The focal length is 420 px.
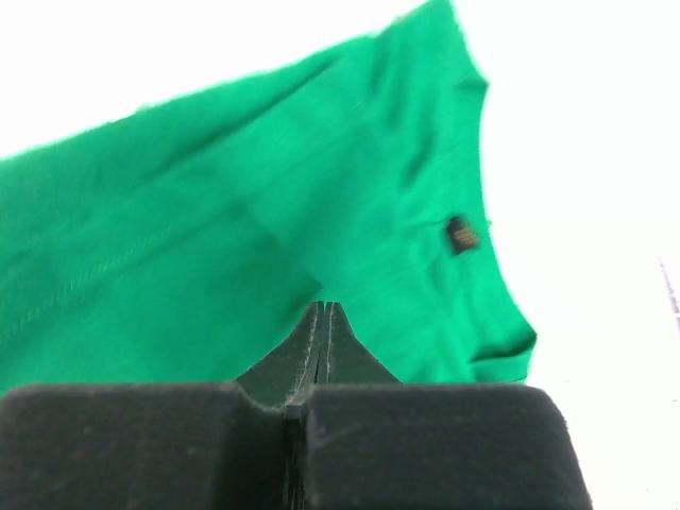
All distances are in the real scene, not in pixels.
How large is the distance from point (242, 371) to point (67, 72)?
0.118 metres

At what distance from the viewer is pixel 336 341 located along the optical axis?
10.6cm

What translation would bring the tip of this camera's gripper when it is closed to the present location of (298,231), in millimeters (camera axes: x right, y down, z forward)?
(-11, -30, 10)

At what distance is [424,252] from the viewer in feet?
0.594

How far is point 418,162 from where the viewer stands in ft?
0.566

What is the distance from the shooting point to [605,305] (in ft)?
0.828

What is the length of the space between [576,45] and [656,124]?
0.249ft

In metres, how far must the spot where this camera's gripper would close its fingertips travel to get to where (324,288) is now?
0.021

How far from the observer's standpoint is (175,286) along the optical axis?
0.482ft

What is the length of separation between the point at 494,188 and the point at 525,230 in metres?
0.031

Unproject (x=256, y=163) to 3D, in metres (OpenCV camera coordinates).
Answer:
(-0.030, -0.033, 0.146)

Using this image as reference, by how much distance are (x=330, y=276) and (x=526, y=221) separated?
0.111 m

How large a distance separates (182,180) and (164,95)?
0.030 meters

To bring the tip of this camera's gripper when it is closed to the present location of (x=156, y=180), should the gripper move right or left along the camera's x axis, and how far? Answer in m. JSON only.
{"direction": "left", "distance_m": 0.056}

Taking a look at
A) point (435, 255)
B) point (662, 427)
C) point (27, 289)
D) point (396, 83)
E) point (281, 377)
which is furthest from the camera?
point (662, 427)

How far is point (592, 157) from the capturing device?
220 mm

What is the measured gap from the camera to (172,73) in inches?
5.50

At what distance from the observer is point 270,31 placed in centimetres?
14.8

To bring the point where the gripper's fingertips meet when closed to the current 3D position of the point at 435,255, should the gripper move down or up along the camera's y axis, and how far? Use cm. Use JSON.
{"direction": "up", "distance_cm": 2.0}

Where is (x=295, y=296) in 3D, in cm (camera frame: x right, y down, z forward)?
(-1.9, 1.6, 16.5)

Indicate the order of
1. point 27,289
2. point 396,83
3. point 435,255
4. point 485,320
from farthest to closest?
point 485,320 → point 435,255 → point 396,83 → point 27,289

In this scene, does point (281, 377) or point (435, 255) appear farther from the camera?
point (435, 255)

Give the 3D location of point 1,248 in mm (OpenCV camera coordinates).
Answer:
(-104, -3, 126)

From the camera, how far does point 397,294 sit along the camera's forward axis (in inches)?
7.07

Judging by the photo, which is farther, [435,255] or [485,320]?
[485,320]

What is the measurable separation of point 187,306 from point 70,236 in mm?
43

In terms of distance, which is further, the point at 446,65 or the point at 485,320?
the point at 485,320
